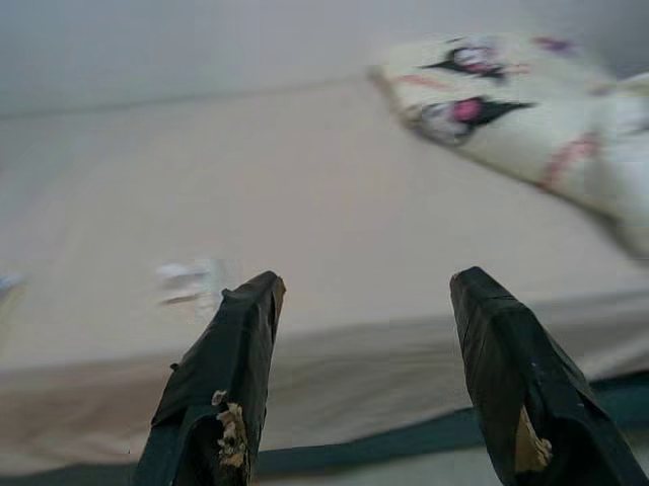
1. What's the distance from my viewpoint to the surface at <492, 320> in cm? Leave out the unit.
7.8
2. Could you estimate how far the surface at <504, 88> is from the camera in cm? Leave out the unit.
89.4
3. Determine whether the surface at <224, 280> is positioned at a distance of less than 110 centimetres from the camera. (yes/no)
Yes
4. How far apart, point to point, are the surface at <312, 358> and the surface at <492, 320> in cm? Leave out the unit.
45.7
5. Can you estimate how far the surface at <467, 356> is from the surface at <224, 280> in cm? Leave out the unit.
52.1
6. What is the depth value of the surface at <118, 347> in cm? Leave out the unit.
52.7
7. Checking: how far is the surface at <312, 358> from my camera right now in cm? Leave out the unit.
51.1
8. The surface at <467, 356> is how far from the camera in cm? Leave out the unit.
9.4
